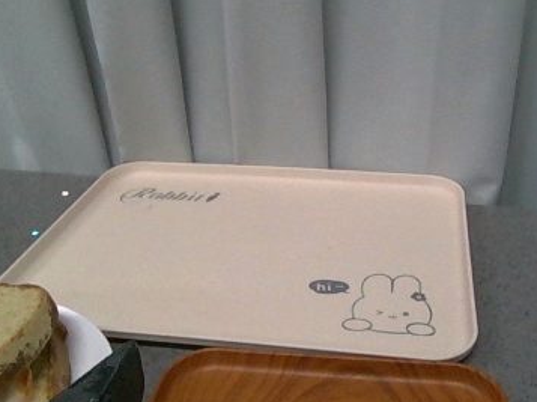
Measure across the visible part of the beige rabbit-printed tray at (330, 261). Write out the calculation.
Physical span ≈ 37.6 cm
Opposite edges: (34, 241), (470, 270)
Apparent span = √((470 − 34)² + (270 − 241)²) = 437 px
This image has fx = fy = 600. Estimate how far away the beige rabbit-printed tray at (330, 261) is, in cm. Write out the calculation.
Distance from the camera = focal length × physical span ÷ apparent span = 600 × 37.6 ÷ 437 = 51.6 cm
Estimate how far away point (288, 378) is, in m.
0.40
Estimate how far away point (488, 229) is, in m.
0.55
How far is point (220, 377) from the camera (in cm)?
39.9
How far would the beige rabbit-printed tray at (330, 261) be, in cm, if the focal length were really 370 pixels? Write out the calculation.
Distance from the camera = focal length × physical span ÷ apparent span = 370 × 37.6 ÷ 437 = 31.8 cm
